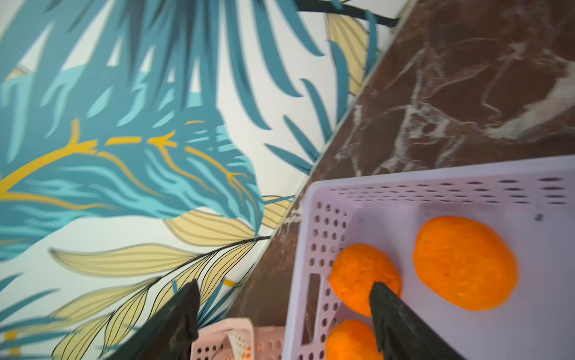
Shift needed to aim at the pink basket located at <518, 196>, excluding any forward motion? Reply in plain English.
=> Just 158mm right and 16mm up.
Find the distance between the pink basket located at <518, 196> and the camera. Reply in plain English.
=> It's about 136mm away.
Compared with the jaws, is the orange located at <464, 260> on the left or the right? Reply in plain English.
=> Confirmed: right.
Approach-axis distance from fingertips to the orange located at <464, 260>, please. Reply in plain English.
=> About 42mm.
